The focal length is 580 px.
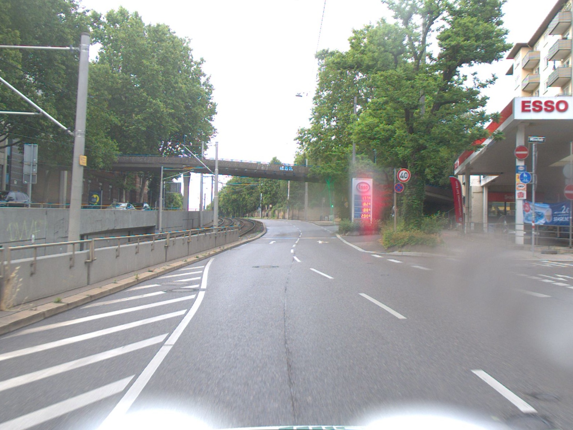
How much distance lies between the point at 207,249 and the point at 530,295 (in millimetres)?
16747

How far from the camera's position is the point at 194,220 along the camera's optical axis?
65.8 meters

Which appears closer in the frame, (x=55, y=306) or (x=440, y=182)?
(x=55, y=306)

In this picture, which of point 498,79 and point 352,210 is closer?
point 498,79

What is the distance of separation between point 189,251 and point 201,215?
48116mm

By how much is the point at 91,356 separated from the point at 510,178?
1793 inches

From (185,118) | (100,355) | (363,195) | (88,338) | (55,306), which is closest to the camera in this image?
(100,355)

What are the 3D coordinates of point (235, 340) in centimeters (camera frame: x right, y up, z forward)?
(-63, -149, 722)

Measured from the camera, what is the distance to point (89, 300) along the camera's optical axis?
1051 cm

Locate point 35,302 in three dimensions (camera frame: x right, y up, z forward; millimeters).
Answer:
(-4093, -1365, 9521)

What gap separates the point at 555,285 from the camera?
1243cm

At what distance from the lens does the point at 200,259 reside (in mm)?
21335

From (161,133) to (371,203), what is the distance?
32.9 meters

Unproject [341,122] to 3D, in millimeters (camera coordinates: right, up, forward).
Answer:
(5940, 9625, 62667)

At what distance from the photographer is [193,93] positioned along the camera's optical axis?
7399 cm

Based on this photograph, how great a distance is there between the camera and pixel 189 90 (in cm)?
7393

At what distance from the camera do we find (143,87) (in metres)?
68.5

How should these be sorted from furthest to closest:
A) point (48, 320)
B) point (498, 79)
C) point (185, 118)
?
1. point (185, 118)
2. point (498, 79)
3. point (48, 320)

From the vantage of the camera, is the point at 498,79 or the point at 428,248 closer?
the point at 428,248

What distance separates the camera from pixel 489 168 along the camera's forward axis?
42283mm

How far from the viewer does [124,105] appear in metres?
68.3

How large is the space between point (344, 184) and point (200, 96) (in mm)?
33372

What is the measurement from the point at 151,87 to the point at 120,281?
188 ft
